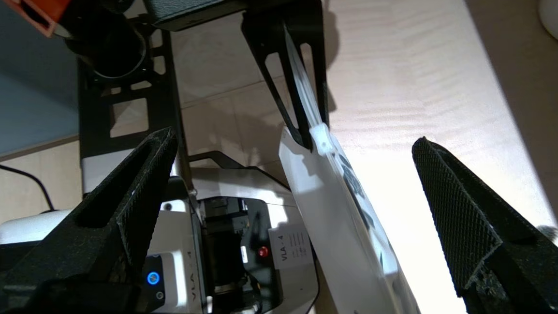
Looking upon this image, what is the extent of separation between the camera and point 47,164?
1.25 m

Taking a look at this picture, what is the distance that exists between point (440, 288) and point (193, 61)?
1.22 m

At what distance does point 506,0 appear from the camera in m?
0.34

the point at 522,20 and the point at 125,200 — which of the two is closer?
the point at 125,200

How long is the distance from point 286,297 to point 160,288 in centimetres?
42.8

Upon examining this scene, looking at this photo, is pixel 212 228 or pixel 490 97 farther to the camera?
pixel 212 228

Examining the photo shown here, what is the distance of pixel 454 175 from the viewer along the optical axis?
0.09 meters

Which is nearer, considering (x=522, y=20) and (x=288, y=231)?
(x=522, y=20)

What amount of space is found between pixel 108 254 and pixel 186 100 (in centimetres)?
123.0

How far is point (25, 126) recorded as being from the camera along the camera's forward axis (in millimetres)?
1092

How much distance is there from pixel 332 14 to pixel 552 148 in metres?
0.26

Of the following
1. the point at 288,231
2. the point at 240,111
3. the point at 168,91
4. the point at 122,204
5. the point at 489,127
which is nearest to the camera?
the point at 122,204

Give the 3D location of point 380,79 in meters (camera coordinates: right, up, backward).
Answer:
(0.107, 0.083, -0.333)

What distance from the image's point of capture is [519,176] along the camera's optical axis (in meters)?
0.30

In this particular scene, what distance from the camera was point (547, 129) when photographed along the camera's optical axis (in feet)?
1.00

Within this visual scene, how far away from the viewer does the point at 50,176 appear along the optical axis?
1240mm

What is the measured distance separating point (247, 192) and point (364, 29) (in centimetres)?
56.7

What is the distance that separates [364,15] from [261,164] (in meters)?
0.81

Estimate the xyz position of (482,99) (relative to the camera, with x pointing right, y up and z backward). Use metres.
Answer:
(0.204, 0.058, -0.318)

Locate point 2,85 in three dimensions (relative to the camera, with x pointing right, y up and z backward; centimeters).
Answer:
(-79.6, 20.4, -86.8)

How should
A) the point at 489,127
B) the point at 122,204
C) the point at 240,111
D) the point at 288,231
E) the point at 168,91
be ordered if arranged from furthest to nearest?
the point at 240,111, the point at 288,231, the point at 168,91, the point at 489,127, the point at 122,204

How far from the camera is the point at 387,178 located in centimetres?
30.8

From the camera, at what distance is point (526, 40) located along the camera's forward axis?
32.9 cm
